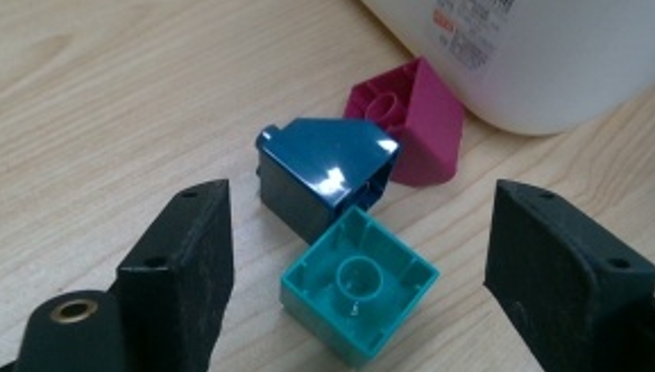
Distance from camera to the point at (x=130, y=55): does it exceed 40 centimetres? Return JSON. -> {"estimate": false}
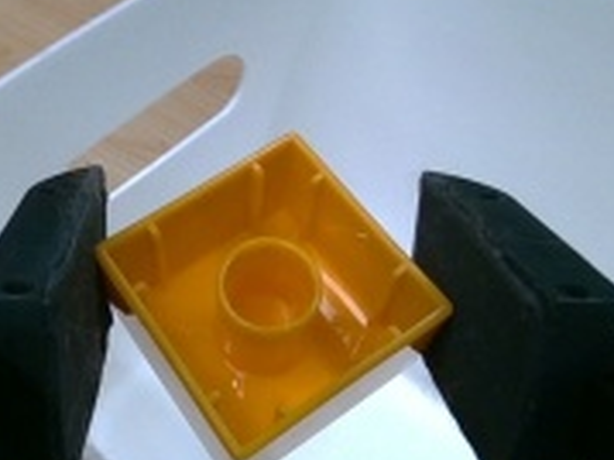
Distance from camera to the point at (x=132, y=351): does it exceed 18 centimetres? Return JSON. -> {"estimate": true}
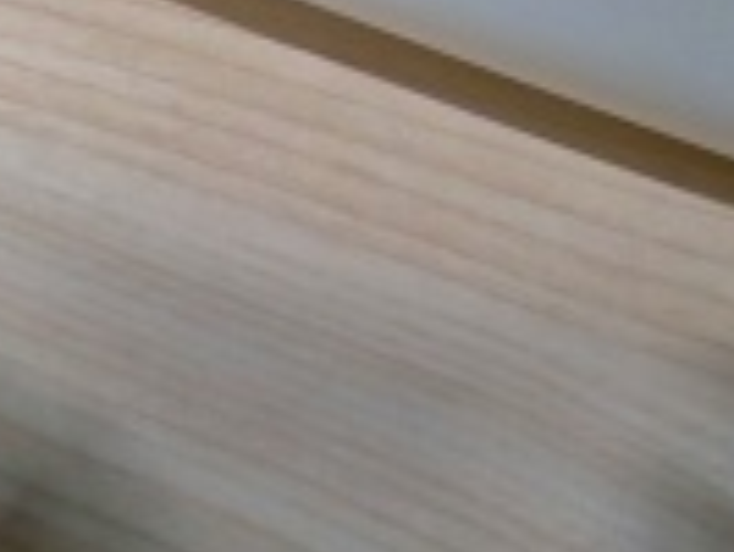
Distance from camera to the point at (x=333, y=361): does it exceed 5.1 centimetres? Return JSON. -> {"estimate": true}
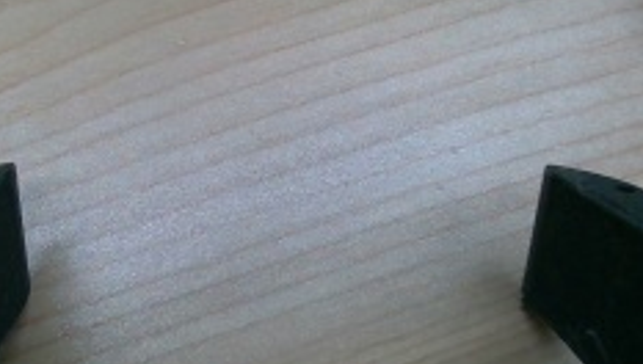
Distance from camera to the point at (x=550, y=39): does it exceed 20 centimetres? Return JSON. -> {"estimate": false}
